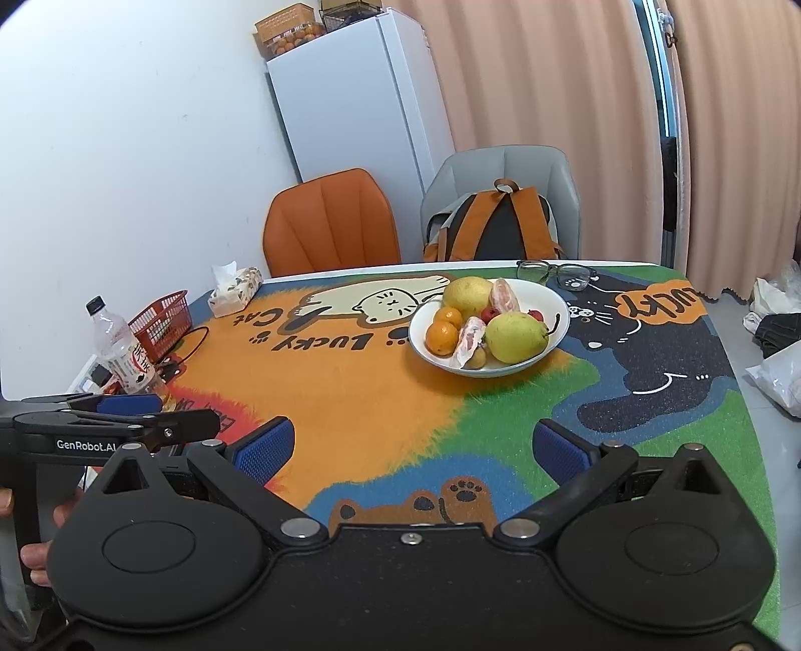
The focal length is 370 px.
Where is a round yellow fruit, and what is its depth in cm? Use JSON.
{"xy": [468, 295], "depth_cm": 49.2}
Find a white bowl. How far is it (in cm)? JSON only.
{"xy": [532, 295], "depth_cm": 49.9}
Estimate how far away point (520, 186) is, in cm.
94.3
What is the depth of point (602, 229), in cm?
152.2
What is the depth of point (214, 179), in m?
1.016
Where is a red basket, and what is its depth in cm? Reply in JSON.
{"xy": [165, 319], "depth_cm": 74.5}
